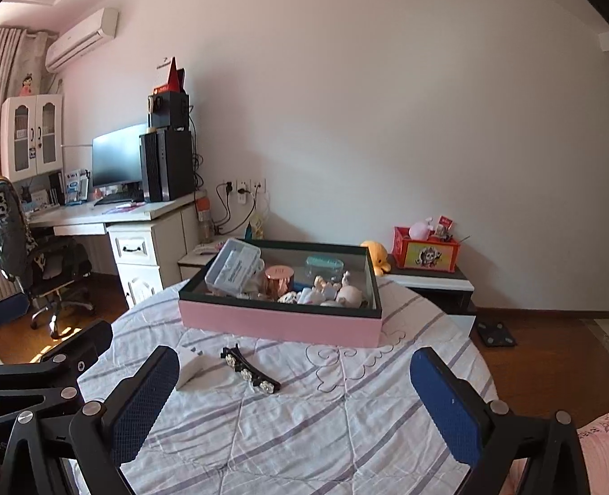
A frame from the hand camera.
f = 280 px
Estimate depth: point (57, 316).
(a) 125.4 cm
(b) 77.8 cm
a
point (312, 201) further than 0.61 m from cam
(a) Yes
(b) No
a
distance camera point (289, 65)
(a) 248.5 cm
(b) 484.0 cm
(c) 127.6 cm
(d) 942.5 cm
c
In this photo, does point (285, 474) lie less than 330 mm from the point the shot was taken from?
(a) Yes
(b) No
a
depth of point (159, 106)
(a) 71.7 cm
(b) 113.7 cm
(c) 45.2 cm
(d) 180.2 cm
b
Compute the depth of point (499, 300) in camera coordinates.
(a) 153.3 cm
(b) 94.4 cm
a
